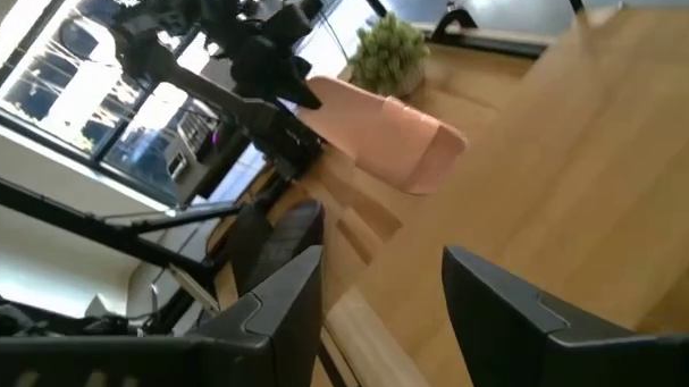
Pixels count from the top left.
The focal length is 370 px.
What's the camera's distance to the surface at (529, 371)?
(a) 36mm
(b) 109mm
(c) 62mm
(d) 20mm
c
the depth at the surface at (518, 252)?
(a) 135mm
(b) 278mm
b
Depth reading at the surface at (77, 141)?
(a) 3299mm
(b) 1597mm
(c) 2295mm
a
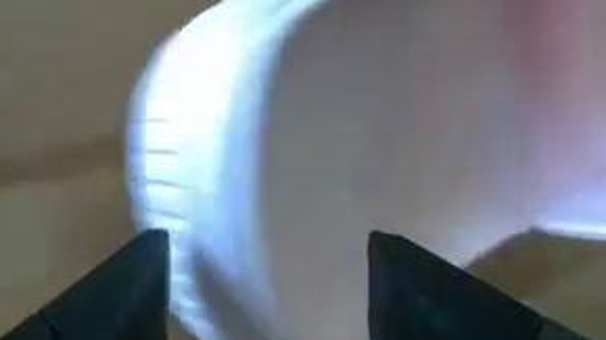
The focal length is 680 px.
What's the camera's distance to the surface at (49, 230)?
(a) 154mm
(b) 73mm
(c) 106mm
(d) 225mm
a
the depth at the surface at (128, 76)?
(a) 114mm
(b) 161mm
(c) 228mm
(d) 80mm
b
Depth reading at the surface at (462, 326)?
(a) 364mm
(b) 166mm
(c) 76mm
c
